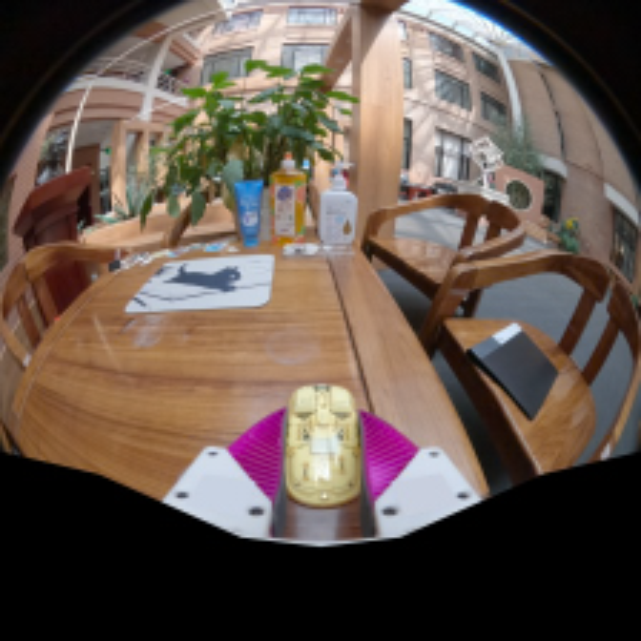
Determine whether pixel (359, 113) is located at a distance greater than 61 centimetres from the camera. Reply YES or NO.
YES
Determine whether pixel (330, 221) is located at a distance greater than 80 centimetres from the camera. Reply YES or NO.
NO
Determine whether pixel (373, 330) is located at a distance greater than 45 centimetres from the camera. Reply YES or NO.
NO
